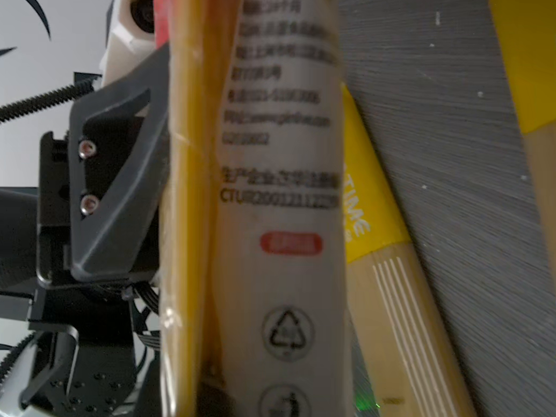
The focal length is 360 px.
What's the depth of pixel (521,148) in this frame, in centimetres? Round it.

26 centimetres.

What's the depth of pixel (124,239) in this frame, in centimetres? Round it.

11 centimetres.

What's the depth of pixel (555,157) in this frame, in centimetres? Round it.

22 centimetres.

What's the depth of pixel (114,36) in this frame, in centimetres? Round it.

15 centimetres.

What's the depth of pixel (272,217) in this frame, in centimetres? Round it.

7 centimetres.

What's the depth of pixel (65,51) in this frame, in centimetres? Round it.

44 centimetres.

